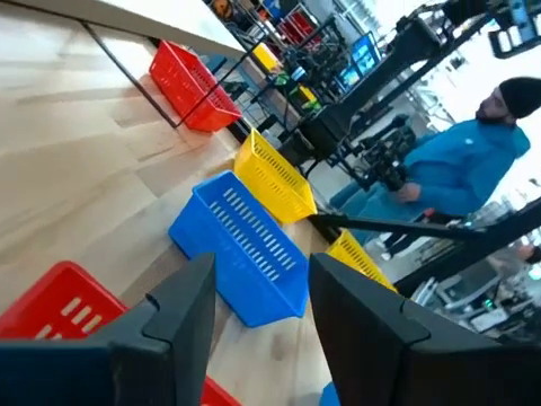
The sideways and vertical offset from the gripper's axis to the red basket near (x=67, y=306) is 4 in to the left and 2 in down.
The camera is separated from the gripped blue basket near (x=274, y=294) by 13 in.
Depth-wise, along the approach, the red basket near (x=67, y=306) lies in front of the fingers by 2 in.
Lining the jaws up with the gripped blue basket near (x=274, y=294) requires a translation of 1 in to the right and 5 in down.
